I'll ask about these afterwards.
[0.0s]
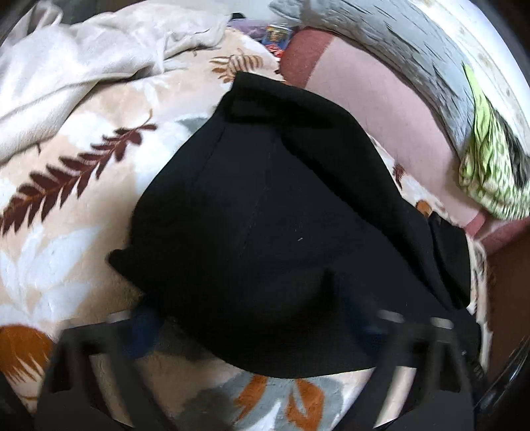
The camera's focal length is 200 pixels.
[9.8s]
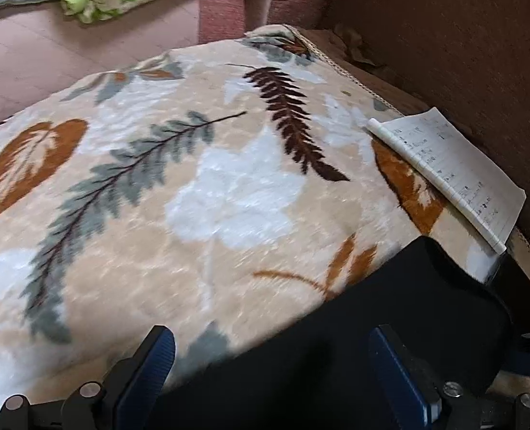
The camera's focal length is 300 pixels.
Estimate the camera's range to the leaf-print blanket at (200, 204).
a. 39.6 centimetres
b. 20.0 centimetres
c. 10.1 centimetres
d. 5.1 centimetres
b
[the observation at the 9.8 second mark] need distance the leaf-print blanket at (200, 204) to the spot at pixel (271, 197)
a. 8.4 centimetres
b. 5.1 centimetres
b
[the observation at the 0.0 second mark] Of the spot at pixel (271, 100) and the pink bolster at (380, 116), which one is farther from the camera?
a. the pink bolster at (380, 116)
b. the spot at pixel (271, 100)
a
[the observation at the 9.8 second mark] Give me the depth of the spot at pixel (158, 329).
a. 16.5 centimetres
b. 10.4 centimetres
b
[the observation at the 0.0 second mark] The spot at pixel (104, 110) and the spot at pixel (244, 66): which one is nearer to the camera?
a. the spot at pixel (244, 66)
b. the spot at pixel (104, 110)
b
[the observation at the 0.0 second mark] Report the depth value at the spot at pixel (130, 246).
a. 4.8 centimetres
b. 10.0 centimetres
b
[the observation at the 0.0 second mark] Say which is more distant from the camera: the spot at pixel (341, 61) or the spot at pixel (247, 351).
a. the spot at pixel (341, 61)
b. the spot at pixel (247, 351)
a
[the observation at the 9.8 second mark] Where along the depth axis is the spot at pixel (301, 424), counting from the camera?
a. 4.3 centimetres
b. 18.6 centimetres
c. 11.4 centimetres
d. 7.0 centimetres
c
